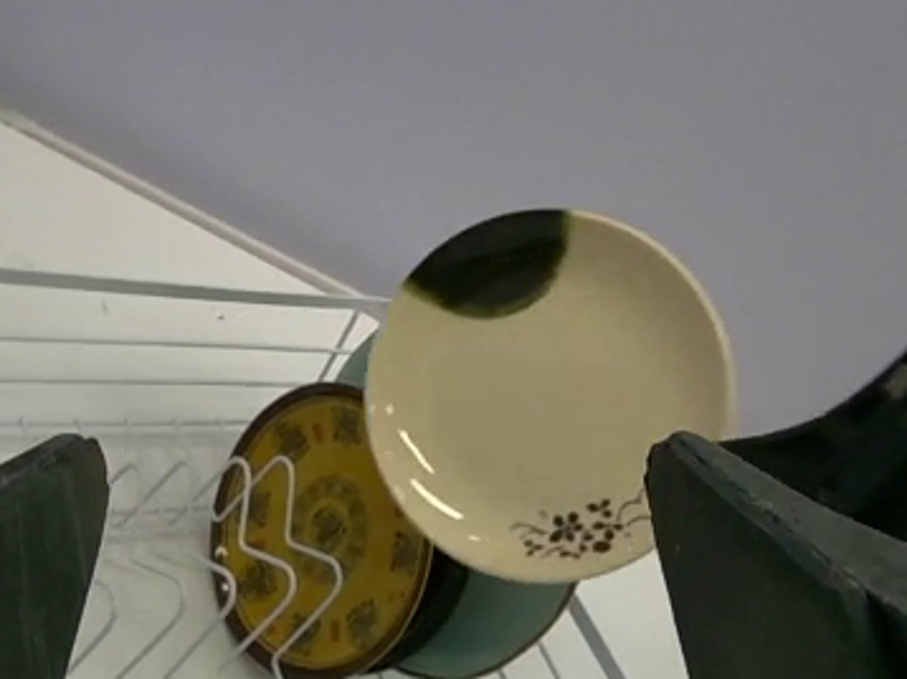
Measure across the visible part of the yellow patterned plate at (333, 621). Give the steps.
Real span: about 14.7 cm
Opposite edges: (254, 420), (367, 670)
Span in pixels = sqrt((367 - 254)^2 + (670 - 420)^2) = 274 px
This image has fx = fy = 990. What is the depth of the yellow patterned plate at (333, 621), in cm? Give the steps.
Depth = focal length * real span / span in pixels = 990 * 14.7 / 274 = 53.1 cm
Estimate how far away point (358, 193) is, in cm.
77.7
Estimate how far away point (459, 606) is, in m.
0.489
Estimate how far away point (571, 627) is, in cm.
66.4
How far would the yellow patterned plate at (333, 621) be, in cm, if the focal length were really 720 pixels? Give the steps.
Depth = focal length * real span / span in pixels = 720 * 14.7 / 274 = 38.6 cm
